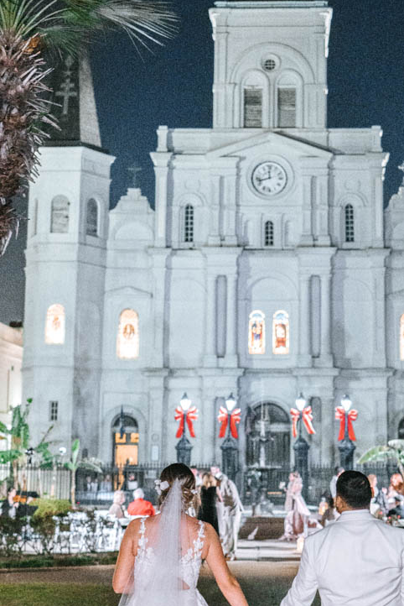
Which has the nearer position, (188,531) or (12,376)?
(188,531)

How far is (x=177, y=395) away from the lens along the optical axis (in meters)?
47.2

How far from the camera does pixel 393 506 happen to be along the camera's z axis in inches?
868

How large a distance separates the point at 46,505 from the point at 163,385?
14992mm

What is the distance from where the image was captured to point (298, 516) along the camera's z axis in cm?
2400

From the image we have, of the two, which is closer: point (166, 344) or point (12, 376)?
point (166, 344)

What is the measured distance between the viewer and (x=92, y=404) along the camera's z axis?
47.1 meters

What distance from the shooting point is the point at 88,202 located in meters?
48.4

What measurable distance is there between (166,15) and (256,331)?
38.3 meters

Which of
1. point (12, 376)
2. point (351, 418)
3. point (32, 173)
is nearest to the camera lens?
point (32, 173)

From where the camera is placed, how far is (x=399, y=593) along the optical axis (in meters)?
5.51

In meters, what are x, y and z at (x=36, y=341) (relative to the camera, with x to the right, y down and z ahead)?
(-7.78, 1.81, 46.81)

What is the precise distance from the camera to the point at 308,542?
18.5ft

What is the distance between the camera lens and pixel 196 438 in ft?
150

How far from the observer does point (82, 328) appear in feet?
154

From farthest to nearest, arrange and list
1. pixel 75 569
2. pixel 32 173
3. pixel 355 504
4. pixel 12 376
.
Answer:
pixel 12 376 → pixel 75 569 → pixel 32 173 → pixel 355 504

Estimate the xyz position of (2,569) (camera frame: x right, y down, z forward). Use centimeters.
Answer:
(-396, 529, 1969)

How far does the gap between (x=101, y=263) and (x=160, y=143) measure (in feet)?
21.8

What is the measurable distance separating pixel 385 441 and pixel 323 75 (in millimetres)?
18868

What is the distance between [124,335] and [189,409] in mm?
7322

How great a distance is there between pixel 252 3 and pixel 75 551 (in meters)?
35.6

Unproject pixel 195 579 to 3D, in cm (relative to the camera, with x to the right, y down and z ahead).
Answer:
(-3, 159, 563)

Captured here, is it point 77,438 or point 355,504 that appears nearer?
point 355,504
